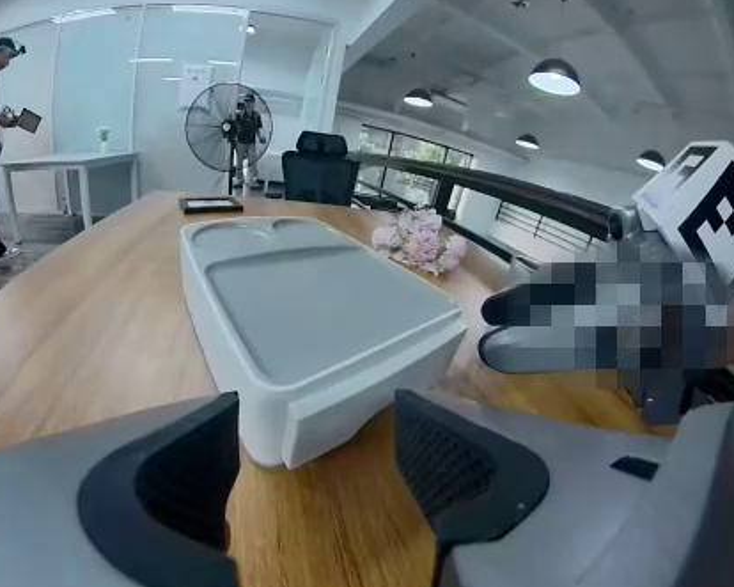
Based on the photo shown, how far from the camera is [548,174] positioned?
5.20 meters

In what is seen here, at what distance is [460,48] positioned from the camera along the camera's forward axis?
11.131 ft

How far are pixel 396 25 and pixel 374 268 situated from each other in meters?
2.90

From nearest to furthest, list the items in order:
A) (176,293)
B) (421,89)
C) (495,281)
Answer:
(176,293), (495,281), (421,89)

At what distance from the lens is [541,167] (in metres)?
5.31

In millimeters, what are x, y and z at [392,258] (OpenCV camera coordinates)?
(54, -74, 561)

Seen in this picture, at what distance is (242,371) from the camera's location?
0.13 m

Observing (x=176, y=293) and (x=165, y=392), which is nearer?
(x=165, y=392)

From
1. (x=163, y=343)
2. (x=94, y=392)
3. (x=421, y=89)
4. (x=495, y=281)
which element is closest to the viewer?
(x=94, y=392)

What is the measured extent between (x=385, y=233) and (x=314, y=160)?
4.697ft

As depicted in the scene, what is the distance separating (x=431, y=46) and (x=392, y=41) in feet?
2.21

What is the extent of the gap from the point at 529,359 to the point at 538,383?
0.20m

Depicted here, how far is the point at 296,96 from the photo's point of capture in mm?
3060

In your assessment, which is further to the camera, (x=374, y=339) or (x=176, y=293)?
(x=176, y=293)

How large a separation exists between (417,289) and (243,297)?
0.521ft

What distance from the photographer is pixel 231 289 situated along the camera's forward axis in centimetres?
18.6

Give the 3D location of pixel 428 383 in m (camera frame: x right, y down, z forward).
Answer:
(0.054, 0.078, 0.231)

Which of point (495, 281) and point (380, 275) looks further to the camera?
point (495, 281)

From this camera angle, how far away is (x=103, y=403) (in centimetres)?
14.4

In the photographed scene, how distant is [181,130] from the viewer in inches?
86.11

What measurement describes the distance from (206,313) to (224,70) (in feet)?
11.09

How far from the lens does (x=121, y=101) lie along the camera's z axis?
173.3 centimetres

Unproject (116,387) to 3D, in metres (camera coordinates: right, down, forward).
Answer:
(-0.202, 0.084, 0.159)
